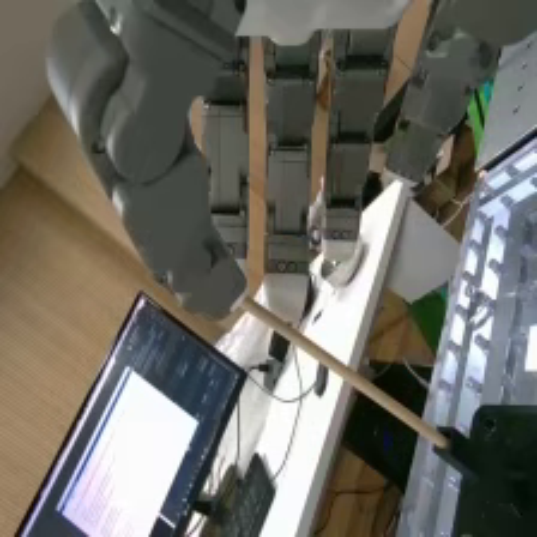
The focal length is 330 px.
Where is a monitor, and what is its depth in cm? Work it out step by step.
Position in the image: (133, 420)
Edges: (79, 415), (205, 479)
Apparent span = sqrt((205 - 79)^2 + (479 - 415)^2) = 141 px
Physical span: about 32.4 cm
Distance = focal length * physical span / apparent span = 330 * 32.4 / 141 = 75.8 cm
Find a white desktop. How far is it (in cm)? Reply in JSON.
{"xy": [365, 293], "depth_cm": 60.4}
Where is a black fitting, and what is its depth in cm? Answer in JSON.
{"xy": [480, 461], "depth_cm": 15.7}
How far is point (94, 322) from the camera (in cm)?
235.3
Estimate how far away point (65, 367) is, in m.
2.26
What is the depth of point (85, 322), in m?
2.34
